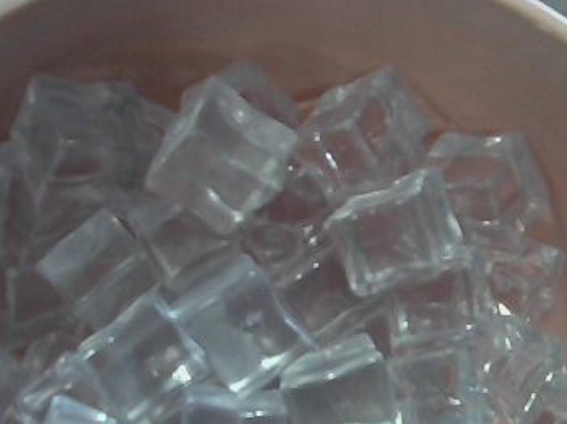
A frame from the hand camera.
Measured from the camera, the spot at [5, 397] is 0.177 m away.
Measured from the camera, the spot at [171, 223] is 0.169 m away.
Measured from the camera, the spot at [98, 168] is 0.164 m away.
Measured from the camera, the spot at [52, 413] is 0.164 m away.
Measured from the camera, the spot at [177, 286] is 0.171 m away.
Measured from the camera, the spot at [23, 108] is 0.157 m away.
